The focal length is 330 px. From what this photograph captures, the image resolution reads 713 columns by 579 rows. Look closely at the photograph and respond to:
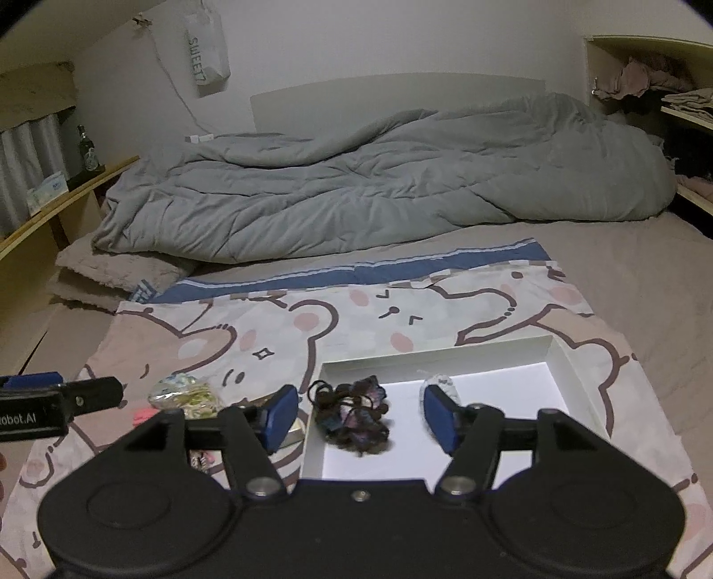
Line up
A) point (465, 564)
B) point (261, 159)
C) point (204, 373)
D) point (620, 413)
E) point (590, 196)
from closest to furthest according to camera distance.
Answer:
point (465, 564)
point (620, 413)
point (204, 373)
point (590, 196)
point (261, 159)

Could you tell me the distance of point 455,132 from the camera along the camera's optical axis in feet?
2.970

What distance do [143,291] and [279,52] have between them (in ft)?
3.129

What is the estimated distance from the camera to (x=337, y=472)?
1.115ft

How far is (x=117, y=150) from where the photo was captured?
1047mm

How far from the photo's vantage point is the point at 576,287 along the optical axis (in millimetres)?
538

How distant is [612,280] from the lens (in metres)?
0.538

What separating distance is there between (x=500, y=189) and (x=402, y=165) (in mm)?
277

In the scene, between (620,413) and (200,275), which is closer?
(620,413)

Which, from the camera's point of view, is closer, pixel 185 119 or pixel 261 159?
pixel 261 159

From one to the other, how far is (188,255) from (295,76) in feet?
2.546

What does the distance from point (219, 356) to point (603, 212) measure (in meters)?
0.989

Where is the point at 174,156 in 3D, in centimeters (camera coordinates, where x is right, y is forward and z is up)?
(-61.3, 86.1, 48.9)

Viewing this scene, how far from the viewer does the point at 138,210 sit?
2.224 feet

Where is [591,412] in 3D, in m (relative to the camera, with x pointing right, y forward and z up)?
(0.252, 0.293, -0.116)

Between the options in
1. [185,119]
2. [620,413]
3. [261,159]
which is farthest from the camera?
[185,119]

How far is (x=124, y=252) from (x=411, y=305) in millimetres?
726

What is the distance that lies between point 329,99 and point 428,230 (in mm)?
689

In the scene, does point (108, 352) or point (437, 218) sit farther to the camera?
point (437, 218)

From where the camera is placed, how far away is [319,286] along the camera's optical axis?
64.3 cm

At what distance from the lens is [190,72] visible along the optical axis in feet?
2.980

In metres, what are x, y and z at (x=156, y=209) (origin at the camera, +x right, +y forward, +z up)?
(-0.533, 0.699, 0.251)

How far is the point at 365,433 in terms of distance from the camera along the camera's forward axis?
1.141 ft
